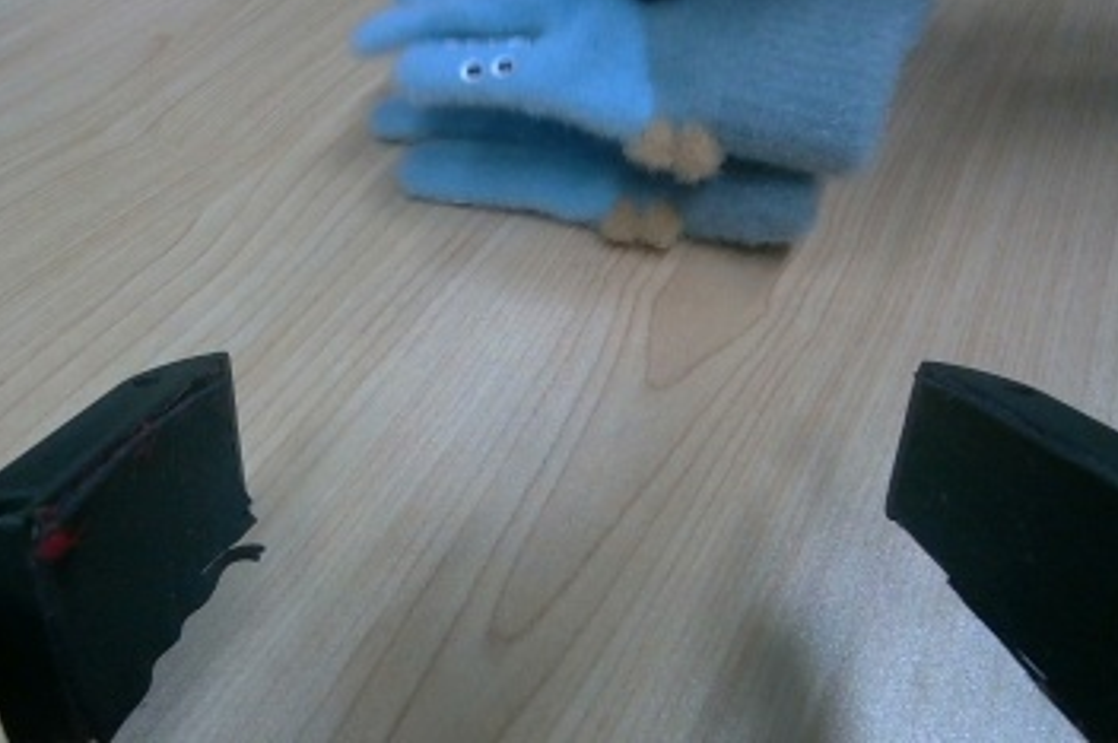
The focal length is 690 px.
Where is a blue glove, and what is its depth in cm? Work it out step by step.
Location: (741, 68)
Opposite edges: (398, 80), (897, 80)
Size in pixels = 897 - 398 = 499 px
Actual size ≈ 10.3 cm
Distance = focal length * actual size / size in pixels = 690 * 10.3 / 499 = 14.2 cm
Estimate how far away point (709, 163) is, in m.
0.15
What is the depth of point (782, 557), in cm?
11.8
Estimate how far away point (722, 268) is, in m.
0.16
